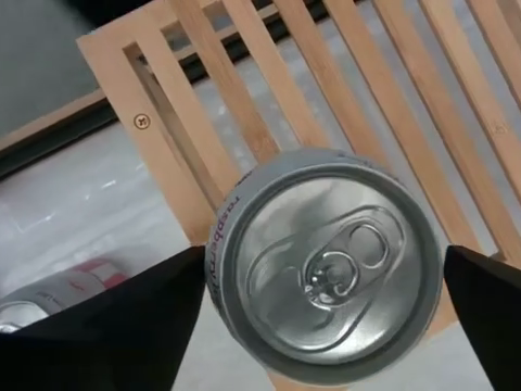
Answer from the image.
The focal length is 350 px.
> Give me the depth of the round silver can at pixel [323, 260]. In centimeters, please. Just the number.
8.2
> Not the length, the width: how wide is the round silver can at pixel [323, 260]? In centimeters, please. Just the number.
5.4
